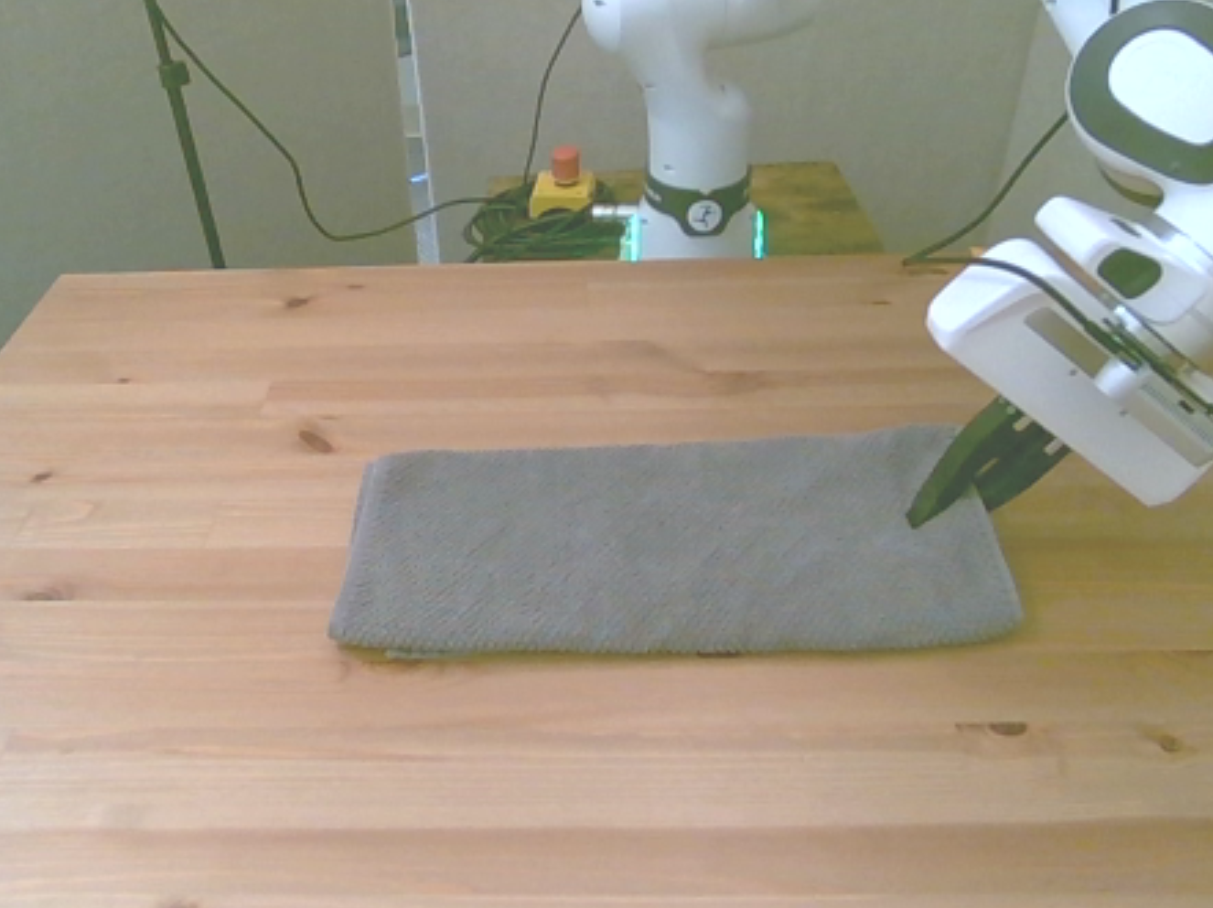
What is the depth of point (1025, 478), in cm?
64.2
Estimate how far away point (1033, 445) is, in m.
0.631
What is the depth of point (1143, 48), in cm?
56.8
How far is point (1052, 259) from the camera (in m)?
0.568
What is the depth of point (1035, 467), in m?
0.638
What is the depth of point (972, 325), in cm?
58.4
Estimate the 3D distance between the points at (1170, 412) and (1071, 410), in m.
0.059
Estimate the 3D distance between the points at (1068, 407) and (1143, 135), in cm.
15.4
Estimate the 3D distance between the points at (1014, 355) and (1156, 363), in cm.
7.3
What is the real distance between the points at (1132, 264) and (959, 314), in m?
0.087
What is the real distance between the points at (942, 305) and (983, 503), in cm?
13.5
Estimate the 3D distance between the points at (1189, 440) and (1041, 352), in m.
0.117
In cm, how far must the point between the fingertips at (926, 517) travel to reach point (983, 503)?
3.6
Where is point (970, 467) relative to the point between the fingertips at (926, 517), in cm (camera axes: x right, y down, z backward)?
1.5, -3.4, 3.1
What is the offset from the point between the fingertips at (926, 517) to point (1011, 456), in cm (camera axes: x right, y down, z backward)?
4.0, -4.1, 2.9
